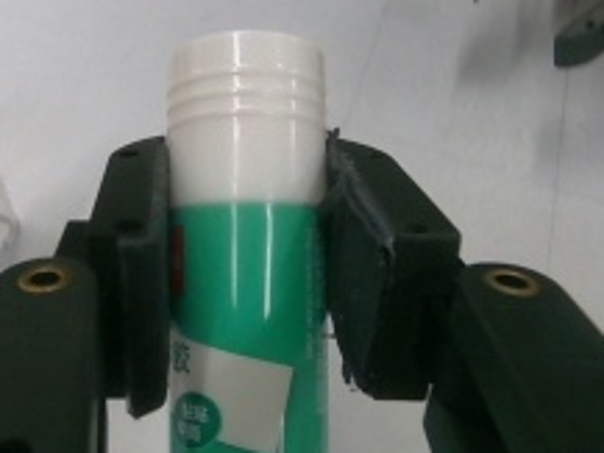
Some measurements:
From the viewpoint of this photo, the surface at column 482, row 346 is 7 cm away.
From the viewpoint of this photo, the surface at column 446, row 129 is 29 cm away.
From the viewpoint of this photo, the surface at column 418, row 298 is 8 cm away.
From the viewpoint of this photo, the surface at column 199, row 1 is 32 cm away.
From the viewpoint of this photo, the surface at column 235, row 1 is 32 cm away.
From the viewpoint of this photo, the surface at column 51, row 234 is 22 cm away.
